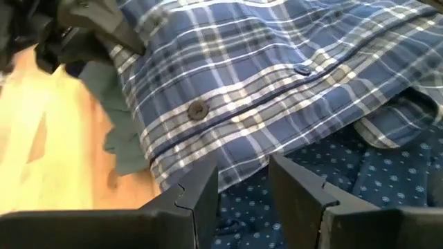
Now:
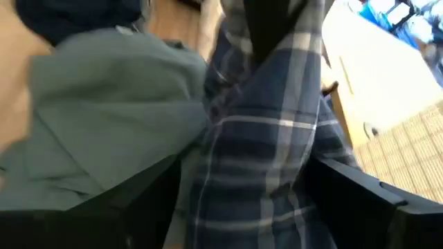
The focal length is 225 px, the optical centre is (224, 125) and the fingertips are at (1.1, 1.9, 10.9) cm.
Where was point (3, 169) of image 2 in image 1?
[112, 148]
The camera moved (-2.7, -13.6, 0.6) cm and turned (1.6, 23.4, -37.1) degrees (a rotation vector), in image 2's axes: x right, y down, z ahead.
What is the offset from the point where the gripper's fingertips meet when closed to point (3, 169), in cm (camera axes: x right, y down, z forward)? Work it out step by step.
Same point in image 1: (112, 148)
Lens distortion: small
With the camera's turn undone = (112, 148) rotated by (-1.6, -23.4, 37.1) degrees = (-23, 28)
Parallax in y = 28 − 169 = -141 px
Pixels from centre = 28 − 125 = -97 px
Depth = (focal length × move down − pixels from centre × move ahead) / parallax = (225 × (-13.6) − (-97) × 0.6) / (-141) = (-3060 − (-58.2)) / (-141) = -3001.8 / (-141) = 21.3 cm
Right of the camera ≈ -21.1 cm
Down from the camera ≈ 4.2 cm
Offset = (right, down, depth) − fingertips = (-21.1, 4.2, 21.3) − (1.1, 1.9, 10.9) = (-22.2, 2.3, 10.4) cm
Is that point where the fingertips would close? no
